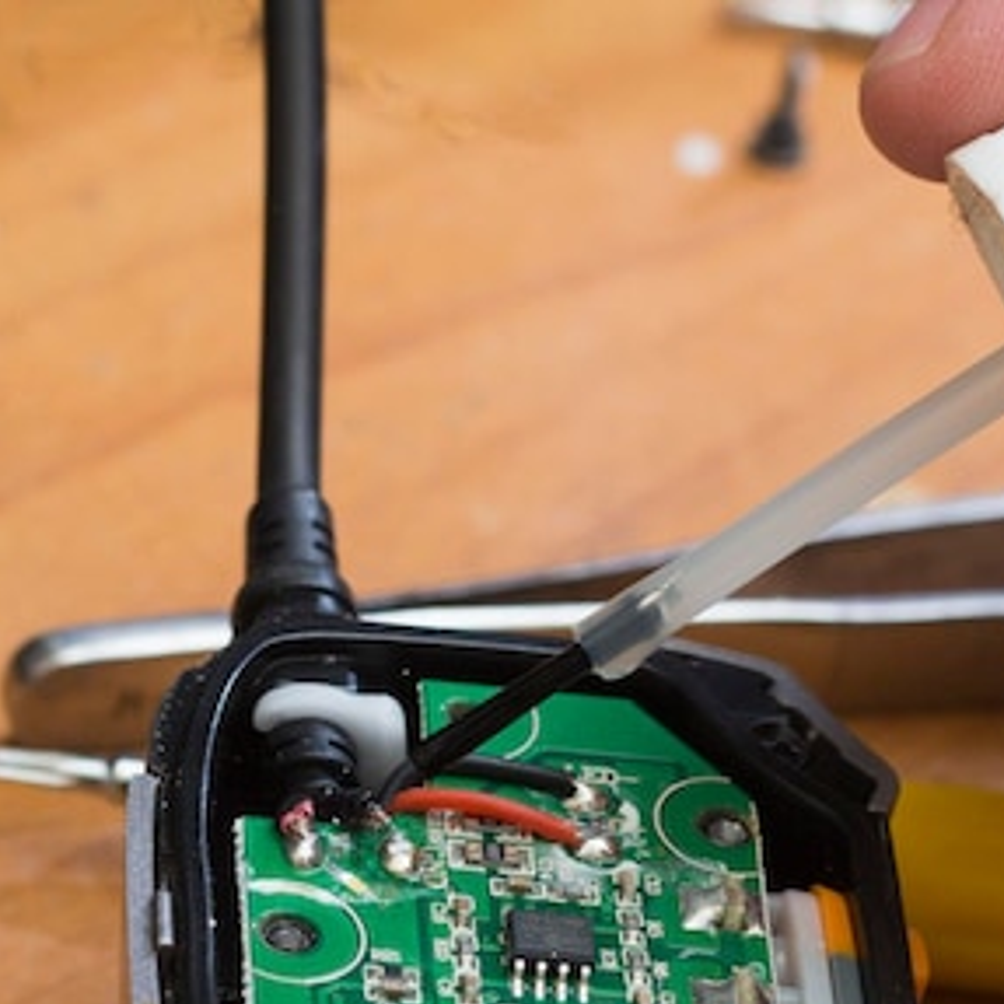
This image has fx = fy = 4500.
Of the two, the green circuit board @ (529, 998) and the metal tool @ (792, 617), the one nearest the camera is the green circuit board.
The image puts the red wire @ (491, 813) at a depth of 24.9 centimeters.
